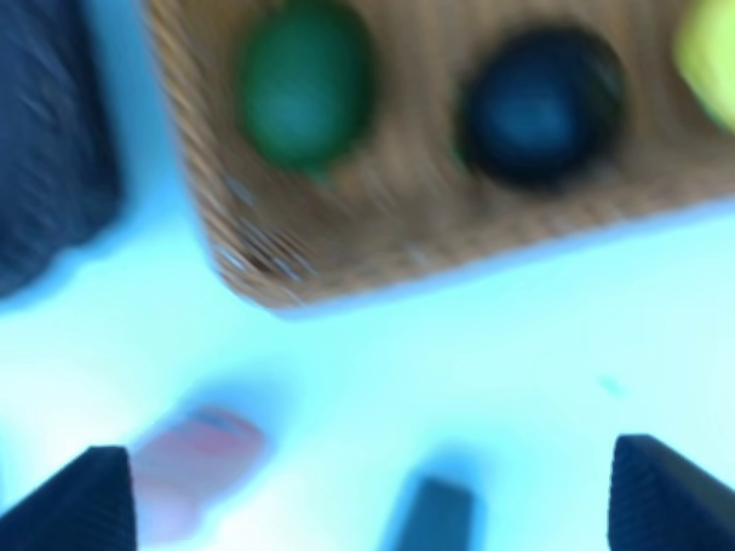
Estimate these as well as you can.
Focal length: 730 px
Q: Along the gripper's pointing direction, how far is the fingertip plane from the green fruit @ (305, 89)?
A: About 18.1 centimeters, forward only.
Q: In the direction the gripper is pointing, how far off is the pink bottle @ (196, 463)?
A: It's 16.2 centimeters.
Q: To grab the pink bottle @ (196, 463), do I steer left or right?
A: My answer: left.
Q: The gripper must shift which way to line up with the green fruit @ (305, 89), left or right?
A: Hmm, left.
